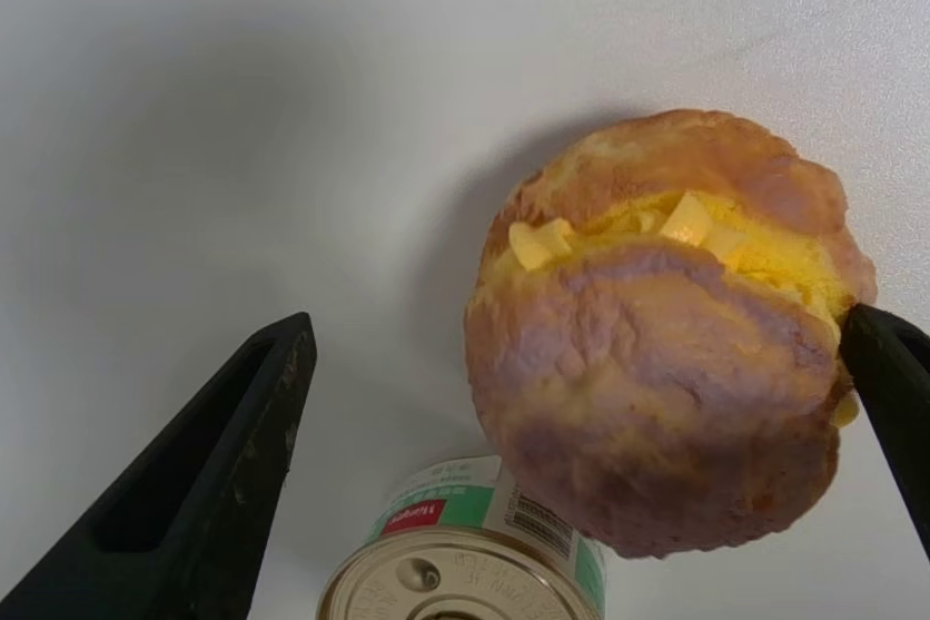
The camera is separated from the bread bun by 0.105 m.
